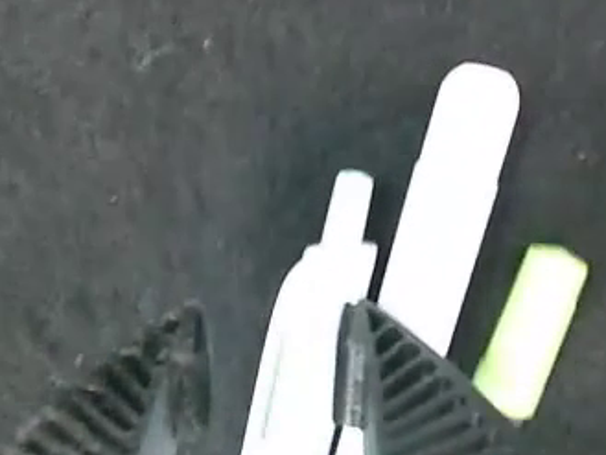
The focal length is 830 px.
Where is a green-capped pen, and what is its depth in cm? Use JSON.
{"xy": [533, 321], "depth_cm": 13.0}
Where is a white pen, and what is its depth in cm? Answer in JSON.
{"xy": [446, 181], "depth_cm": 12.4}
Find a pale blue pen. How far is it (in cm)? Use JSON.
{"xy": [308, 321], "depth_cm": 12.6}
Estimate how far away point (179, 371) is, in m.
0.115
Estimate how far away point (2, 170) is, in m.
0.133
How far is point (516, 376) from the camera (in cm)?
13.2
